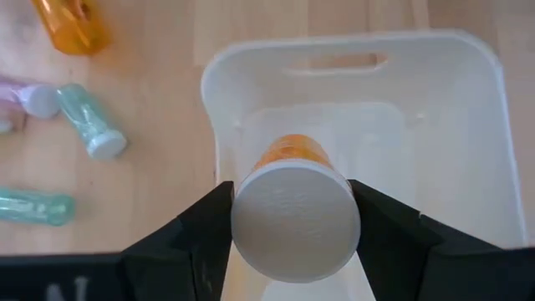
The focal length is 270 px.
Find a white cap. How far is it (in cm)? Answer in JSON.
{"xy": [296, 217], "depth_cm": 8.7}
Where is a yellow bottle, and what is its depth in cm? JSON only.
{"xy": [77, 29], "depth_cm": 21.4}
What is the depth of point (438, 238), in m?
0.065
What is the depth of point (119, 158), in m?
0.219
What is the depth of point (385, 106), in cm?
20.4
